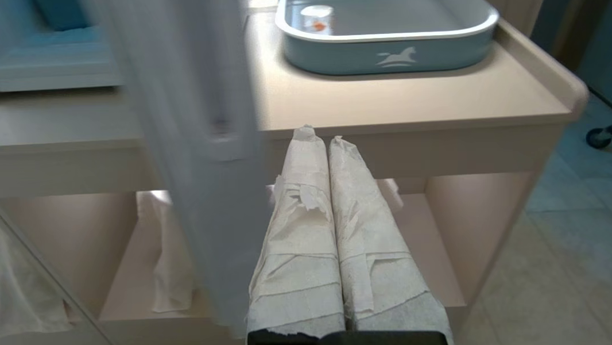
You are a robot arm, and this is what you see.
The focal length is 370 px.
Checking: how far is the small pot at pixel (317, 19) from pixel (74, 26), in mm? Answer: 407
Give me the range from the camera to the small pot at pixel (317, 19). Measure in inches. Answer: 23
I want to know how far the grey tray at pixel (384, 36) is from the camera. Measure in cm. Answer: 54
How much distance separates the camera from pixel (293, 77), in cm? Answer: 57
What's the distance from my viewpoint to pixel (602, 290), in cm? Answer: 129
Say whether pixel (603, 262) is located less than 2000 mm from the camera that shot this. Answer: Yes.
